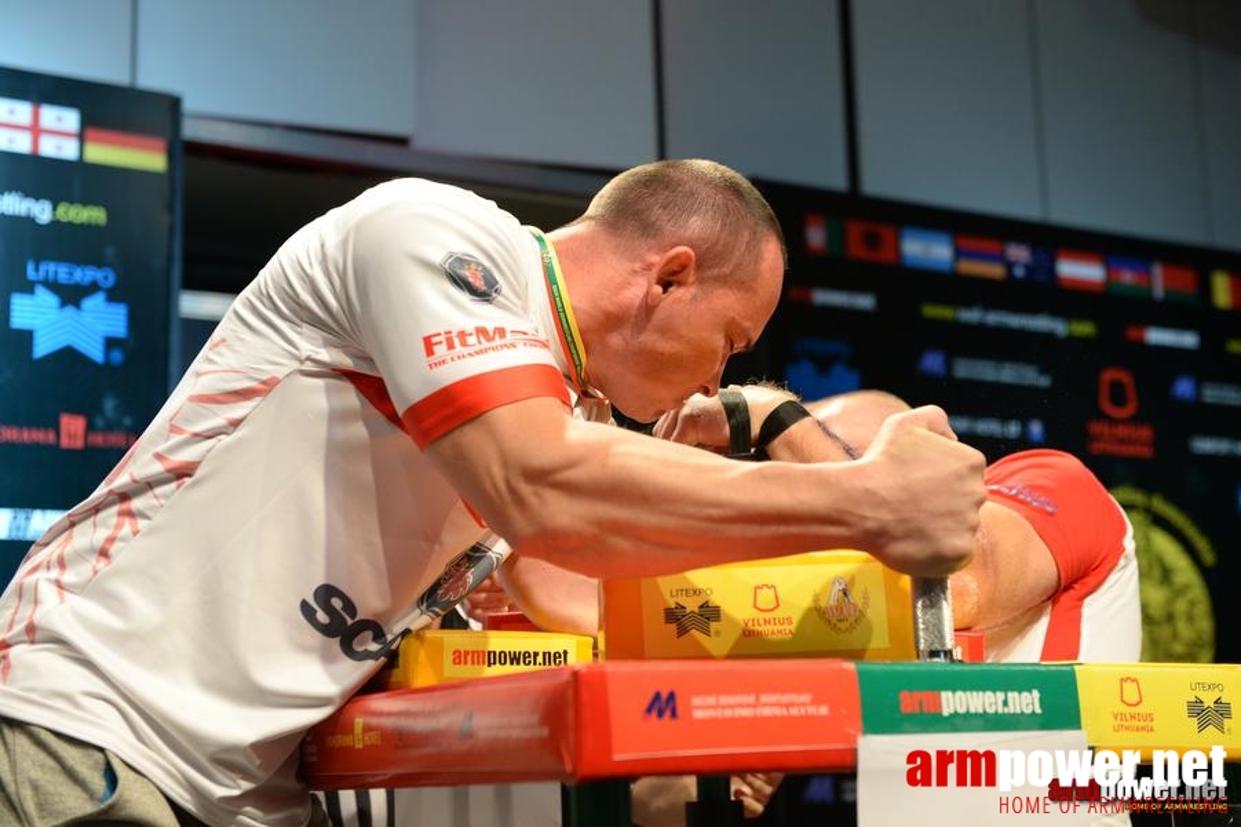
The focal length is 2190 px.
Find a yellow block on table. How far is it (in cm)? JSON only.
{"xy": [762, 611], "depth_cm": 177.6}
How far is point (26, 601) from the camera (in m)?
1.82
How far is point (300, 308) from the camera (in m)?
1.86
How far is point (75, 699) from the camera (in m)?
1.76
